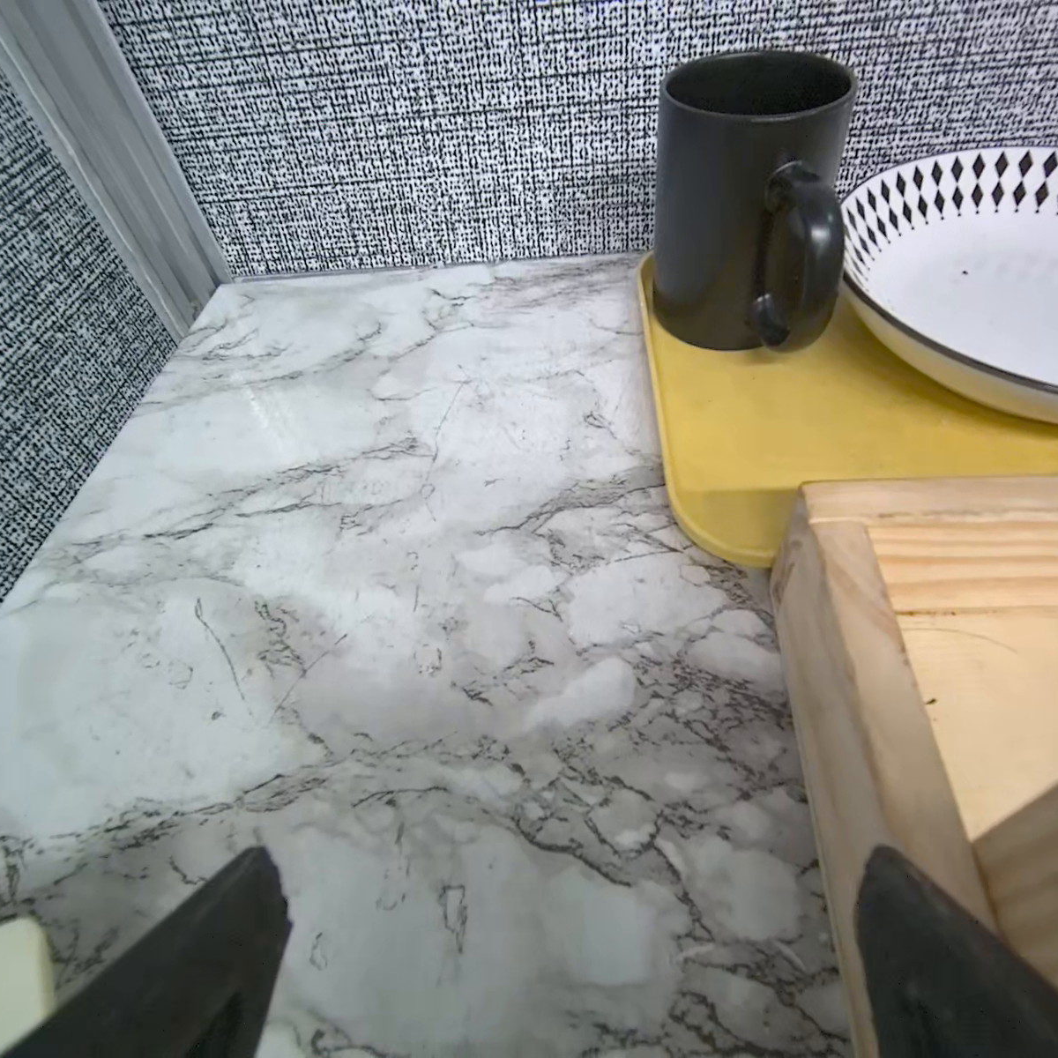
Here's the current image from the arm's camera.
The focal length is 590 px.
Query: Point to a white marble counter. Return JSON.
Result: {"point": [332, 548]}
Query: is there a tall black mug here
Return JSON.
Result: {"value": true}
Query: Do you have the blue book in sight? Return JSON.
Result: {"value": false}
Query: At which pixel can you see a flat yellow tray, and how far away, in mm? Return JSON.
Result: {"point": [725, 438], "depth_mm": 251}
